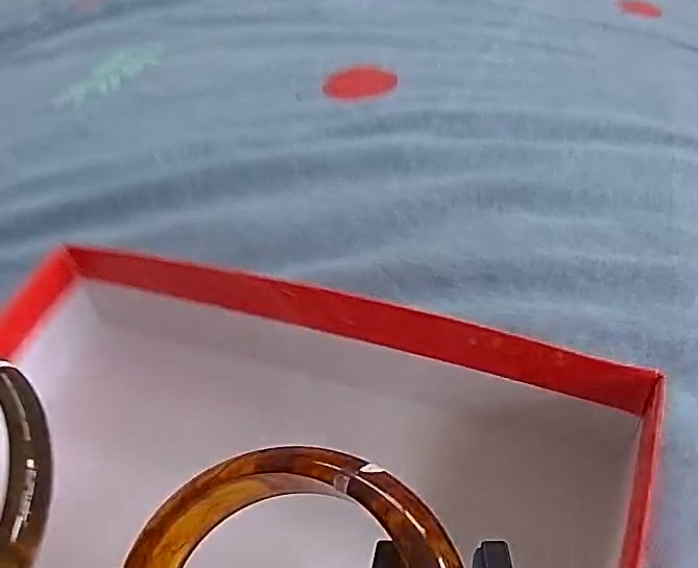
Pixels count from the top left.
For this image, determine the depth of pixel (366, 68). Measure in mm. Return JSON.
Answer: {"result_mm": 395}
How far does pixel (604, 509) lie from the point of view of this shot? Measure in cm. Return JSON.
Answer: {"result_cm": 16}
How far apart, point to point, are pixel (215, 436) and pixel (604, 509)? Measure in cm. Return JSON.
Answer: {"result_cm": 12}
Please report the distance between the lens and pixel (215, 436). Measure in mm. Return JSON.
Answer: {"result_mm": 197}
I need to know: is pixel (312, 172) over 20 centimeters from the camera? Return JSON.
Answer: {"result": true}
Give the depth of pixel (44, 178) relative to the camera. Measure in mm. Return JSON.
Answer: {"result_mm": 335}
